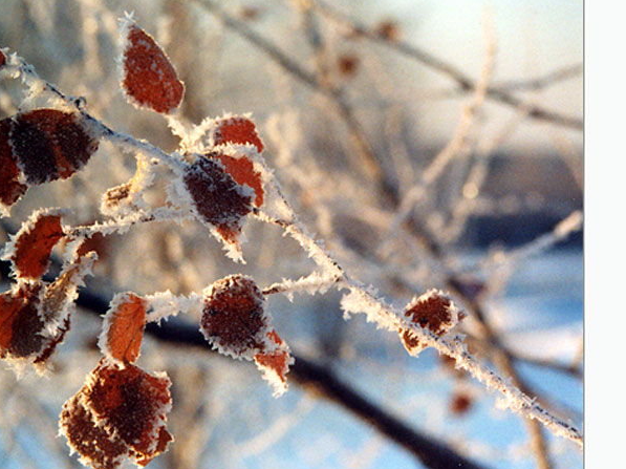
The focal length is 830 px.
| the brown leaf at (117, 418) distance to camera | 23.5 centimetres. |
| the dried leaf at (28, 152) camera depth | 21.6 centimetres. |
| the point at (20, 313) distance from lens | 23.3 centimetres. |
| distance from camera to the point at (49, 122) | 21.8 centimetres. |
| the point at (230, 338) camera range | 23.0 centimetres. |
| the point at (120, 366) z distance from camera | 23.7 centimetres. |
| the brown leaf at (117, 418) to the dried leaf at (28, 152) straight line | 7.9 centimetres. |
